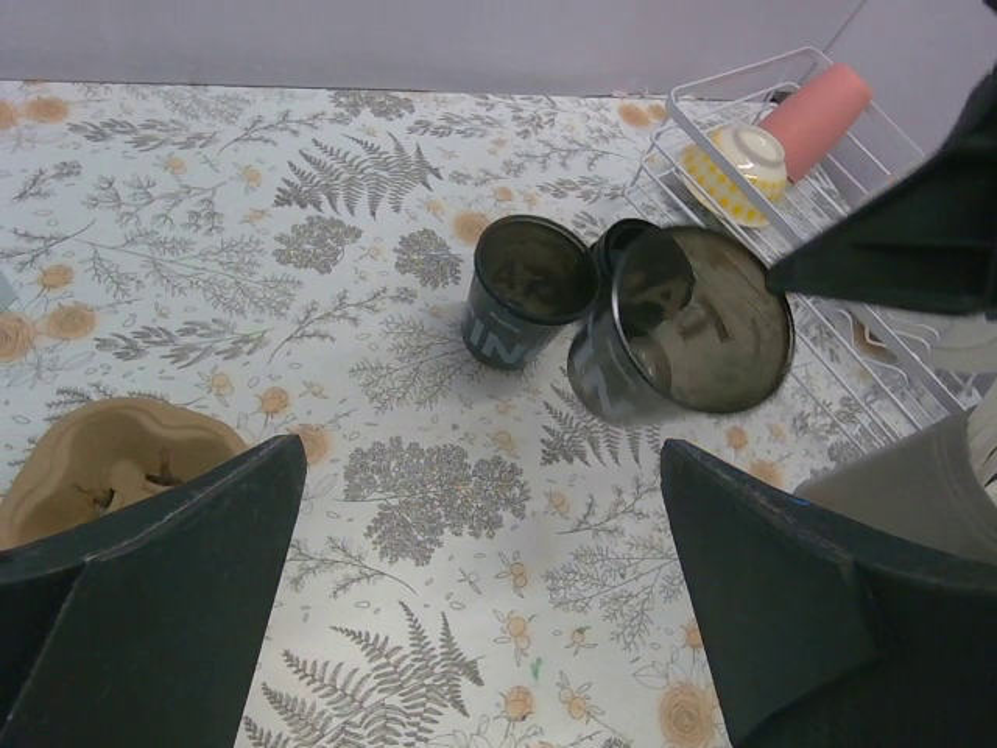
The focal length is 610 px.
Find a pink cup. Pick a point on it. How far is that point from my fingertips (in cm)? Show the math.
Where the fingertips would meet: pixel (480, 453), depth ~ 14.9 cm
Pink cup: pixel (815, 117), depth ~ 62.4 cm
Forward = object depth - fingertip depth = 62.4 - 14.9 = 47.5 cm
Right of the fingertips ~ 34.1 cm
Down from the fingertips ~ -28.8 cm
Straight-line distance = sqrt(forward**2 + right**2 + down**2) = sqrt(47.5**2 + 34.1**2 + (-28.8)**2) = 65.2 cm
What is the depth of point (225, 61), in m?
0.55
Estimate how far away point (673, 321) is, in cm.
30.0
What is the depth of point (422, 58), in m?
0.61
